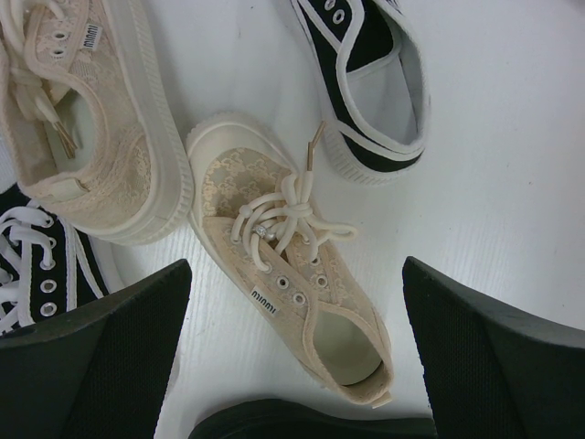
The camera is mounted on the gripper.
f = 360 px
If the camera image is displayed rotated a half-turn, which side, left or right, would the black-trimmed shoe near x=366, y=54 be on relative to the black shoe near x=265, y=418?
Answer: left
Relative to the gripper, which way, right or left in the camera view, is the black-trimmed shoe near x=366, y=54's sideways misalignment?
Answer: right
